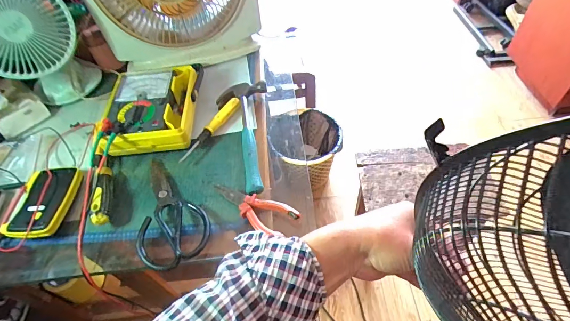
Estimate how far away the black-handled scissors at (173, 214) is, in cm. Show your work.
Opposite edges: (163, 163), (144, 264)
True size across the line of sight ≈ 14.7 cm
Size in pixels = √((163 − 144)² + (264 − 163)²) = 103 px
Focal length ≈ 330 px
Distance from the camera = focal length × true size / size in pixels = 330 × 14.7 / 103 = 47.1 cm
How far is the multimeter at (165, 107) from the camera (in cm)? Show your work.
Opposite edges: (103, 113), (195, 113)
True size across the line of sight ≈ 14.8 cm
Size in pixels = 195 − 103 = 92 px
Distance from the camera = focal length × true size / size in pixels = 330 × 14.8 / 92 = 53.1 cm
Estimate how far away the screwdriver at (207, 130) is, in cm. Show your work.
Opposite edges: (240, 99), (179, 160)
True size across the line of sight ≈ 14.2 cm
Size in pixels = √((240 − 179)² + (160 − 99)²) = 86 px
Distance from the camera = focal length × true size / size in pixels = 330 × 14.2 / 86 = 54.5 cm
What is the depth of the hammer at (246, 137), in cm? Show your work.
Opposite edges: (248, 83), (245, 192)
True size across the line of sight ≈ 17.7 cm
Size in pixels = √((248 − 245)² + (192 − 83)²) = 109 px
Distance from the camera = focal length × true size / size in pixels = 330 × 17.7 / 109 = 53.6 cm
